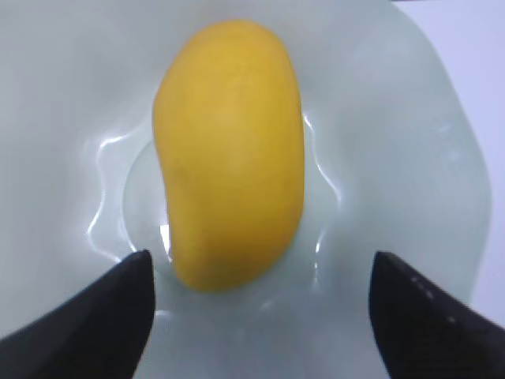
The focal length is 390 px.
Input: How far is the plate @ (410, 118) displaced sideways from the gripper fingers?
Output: 2.4 inches to the right
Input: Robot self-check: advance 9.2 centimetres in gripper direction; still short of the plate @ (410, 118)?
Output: no
